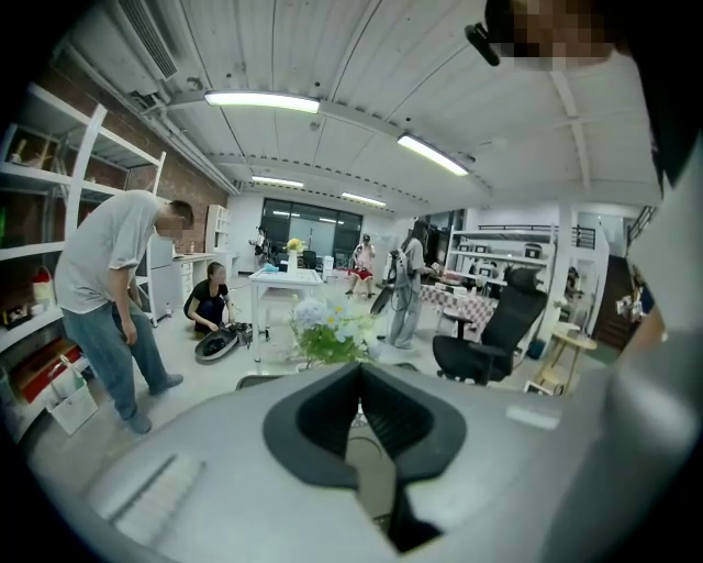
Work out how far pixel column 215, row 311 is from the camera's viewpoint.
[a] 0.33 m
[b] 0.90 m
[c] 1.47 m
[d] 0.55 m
c
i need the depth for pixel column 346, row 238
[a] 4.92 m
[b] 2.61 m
a
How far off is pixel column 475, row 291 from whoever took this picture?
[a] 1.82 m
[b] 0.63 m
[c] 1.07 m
a
